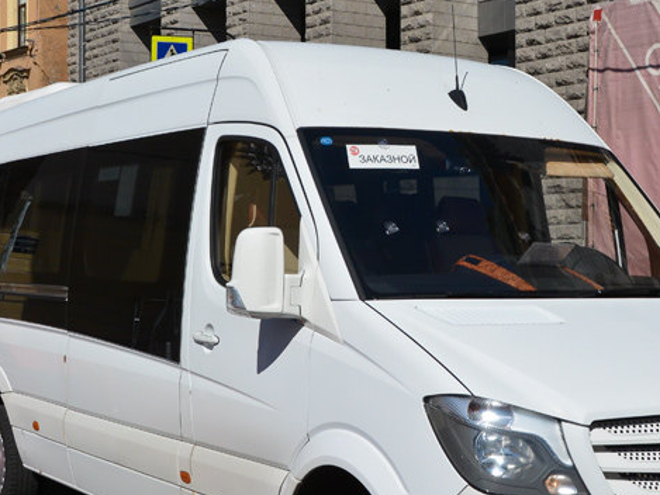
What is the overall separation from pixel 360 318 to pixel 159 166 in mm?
2099

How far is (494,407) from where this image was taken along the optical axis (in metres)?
4.37

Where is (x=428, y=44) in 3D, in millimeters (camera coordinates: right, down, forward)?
(1558, -3208, 21139)

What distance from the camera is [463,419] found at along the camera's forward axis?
14.4 feet

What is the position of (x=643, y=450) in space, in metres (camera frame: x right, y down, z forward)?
(1.05, 0.68, 4.41)

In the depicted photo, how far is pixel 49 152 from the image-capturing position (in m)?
8.35

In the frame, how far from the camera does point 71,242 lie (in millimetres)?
7638

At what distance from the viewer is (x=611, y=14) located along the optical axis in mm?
10745

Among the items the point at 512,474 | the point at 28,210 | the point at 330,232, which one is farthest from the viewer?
the point at 28,210

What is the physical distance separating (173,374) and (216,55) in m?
1.51

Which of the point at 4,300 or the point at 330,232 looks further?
the point at 4,300

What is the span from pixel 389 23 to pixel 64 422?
59.9 ft

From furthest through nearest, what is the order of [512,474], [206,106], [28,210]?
[28,210], [206,106], [512,474]

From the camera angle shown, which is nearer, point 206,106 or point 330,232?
point 330,232

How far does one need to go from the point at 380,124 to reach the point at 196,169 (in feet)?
3.25

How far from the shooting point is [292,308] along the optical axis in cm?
520

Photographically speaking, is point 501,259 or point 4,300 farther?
point 4,300

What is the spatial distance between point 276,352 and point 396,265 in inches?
23.8

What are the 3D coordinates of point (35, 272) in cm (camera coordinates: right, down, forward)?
(-174, 15, 809)

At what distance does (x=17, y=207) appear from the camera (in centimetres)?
872

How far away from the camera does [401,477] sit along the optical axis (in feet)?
14.9

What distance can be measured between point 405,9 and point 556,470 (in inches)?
713

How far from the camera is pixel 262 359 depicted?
5433 millimetres
